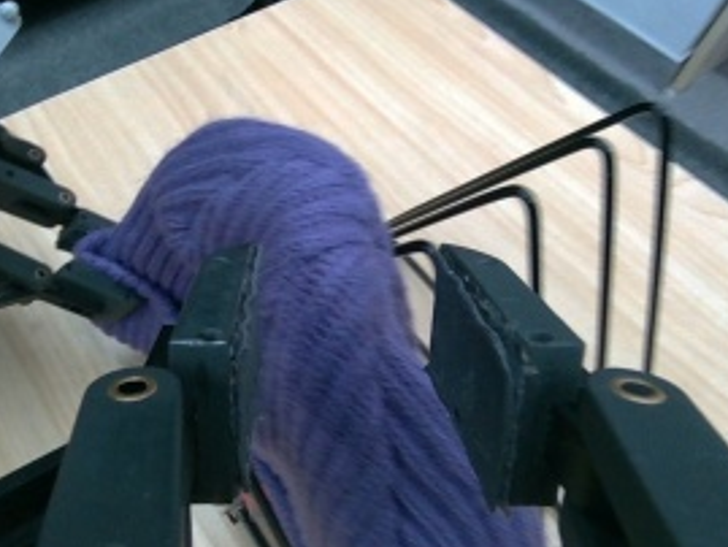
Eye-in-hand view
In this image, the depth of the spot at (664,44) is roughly 1.325 meters.
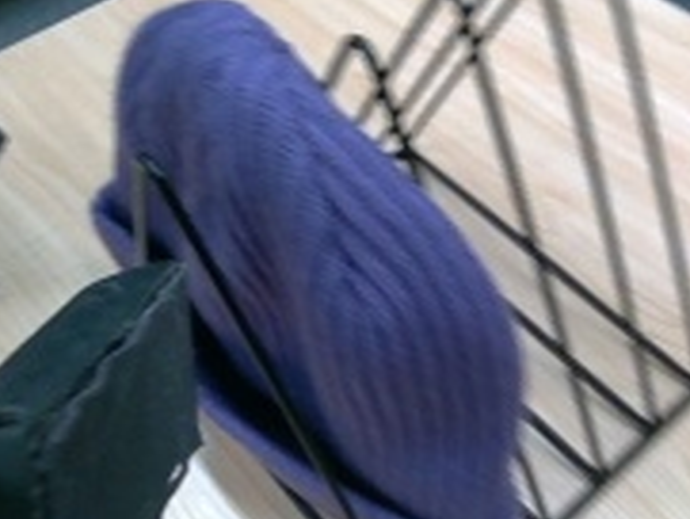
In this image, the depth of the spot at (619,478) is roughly 0.319 meters.
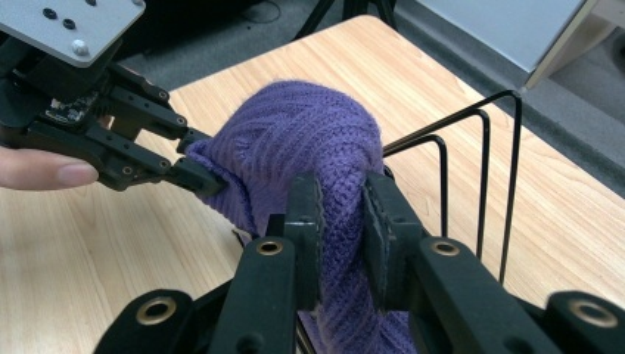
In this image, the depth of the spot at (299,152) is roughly 0.130 meters.
